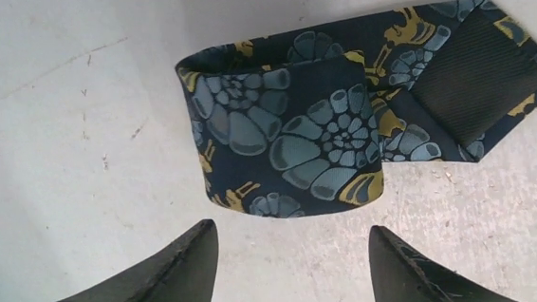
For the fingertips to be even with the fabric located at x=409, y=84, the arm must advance 88 millimetres.
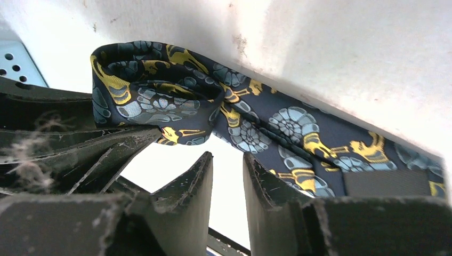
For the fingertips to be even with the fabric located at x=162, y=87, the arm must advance 34 millimetres.
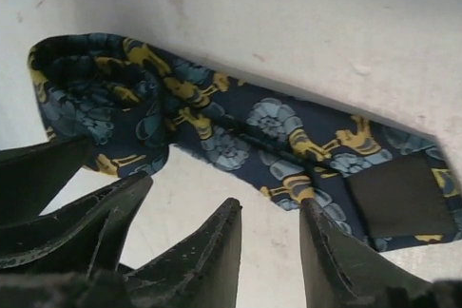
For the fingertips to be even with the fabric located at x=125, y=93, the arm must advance 111 millimetres.
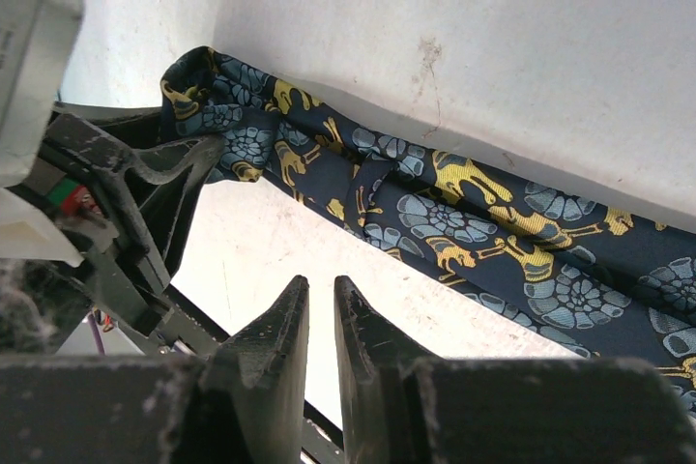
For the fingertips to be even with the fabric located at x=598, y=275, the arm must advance 13 millimetres.
